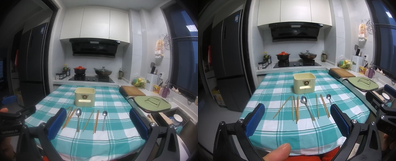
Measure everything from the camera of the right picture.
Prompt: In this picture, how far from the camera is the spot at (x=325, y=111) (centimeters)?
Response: about 41.3 cm

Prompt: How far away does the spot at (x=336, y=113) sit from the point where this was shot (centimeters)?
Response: about 8.6 cm

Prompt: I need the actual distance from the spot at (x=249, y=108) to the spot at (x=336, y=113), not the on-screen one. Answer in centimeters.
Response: about 52.9 cm

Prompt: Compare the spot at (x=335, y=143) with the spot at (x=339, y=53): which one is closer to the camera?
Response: the spot at (x=335, y=143)

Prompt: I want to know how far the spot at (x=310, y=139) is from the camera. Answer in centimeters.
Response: about 26.3 cm

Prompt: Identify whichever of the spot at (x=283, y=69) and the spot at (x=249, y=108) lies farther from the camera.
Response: the spot at (x=283, y=69)

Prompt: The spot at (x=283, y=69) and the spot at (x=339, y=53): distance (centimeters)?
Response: about 94.9 cm

